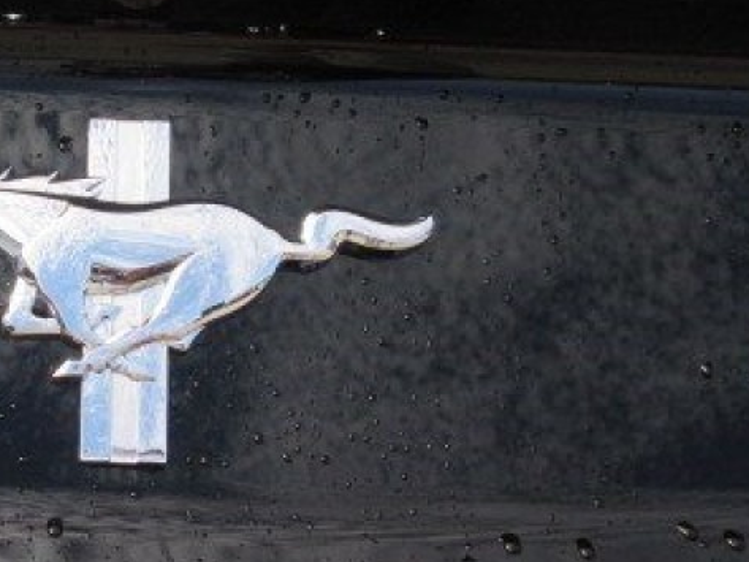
- How long is the horse emblem tail please?
(A) 20 mm
(B) 197 mm
(C) 43 mm
(D) 92 mm
- C
- What's the length of the vector from the horse emblem tail seen at <353, 231> to the chrome badge seen at <122, 271>?
(A) 263 mm
(B) 173 mm
(C) 113 mm
(D) 74 mm
- D
- Please estimate the real-world length of the vertical chrome bar seen at <113, 393>, taking its longest visible dimension.
(A) 1050 mm
(B) 481 mm
(C) 101 mm
(D) 220 mm
- C
